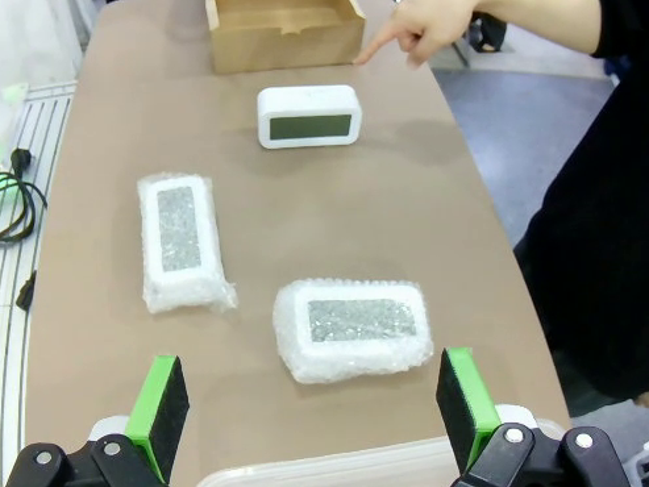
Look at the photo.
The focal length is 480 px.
> What is the true 3D distance from pixel (1, 375) to pixel (469, 304), in cm?
approx. 64.1 cm
> What's the depth to pixel (573, 195), in cm?
approx. 60.9 cm
> If I'm looking through this camera, how far away is pixel (520, 57), in cm?
approx. 245.5 cm
> Tell me the distance from the viewpoint to pixel (116, 59). Use cm.
approx. 72.9 cm
> Depth of pixel (1, 375) from the viewer, in cm?
approx. 56.1 cm
> Would you say pixel (469, 304) sits under 20 cm away from the camera? (Y/N)
N
> How far is it from pixel (573, 195) over to pixel (520, 57), in cm?
approx. 223.6 cm
> What's the camera's distance to pixel (12, 115), in cm?
approx. 79.6 cm
